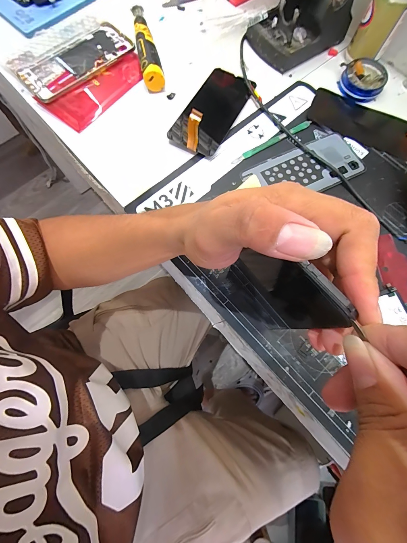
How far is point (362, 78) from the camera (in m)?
0.35
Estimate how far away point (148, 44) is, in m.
0.35
